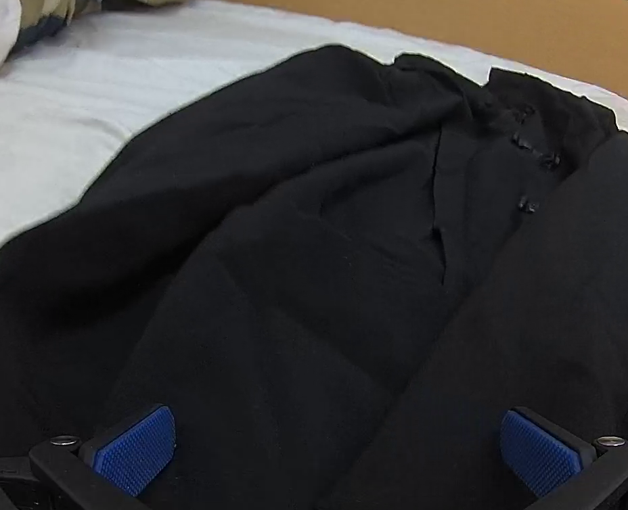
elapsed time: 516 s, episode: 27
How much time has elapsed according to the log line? The elapsed time is 516 s.
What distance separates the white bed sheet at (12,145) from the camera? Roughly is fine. 13 inches
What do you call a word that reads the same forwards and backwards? A palindrome
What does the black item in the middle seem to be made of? It seems to be made of woven cloth.
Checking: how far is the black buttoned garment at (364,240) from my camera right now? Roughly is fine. 9 inches
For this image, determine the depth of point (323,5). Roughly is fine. 34 inches
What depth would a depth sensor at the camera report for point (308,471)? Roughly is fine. 6 inches
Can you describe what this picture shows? A black garment with knotted fastenings lies spread out on a white sheet, with two blue-padded gripper fingers in the foreground.
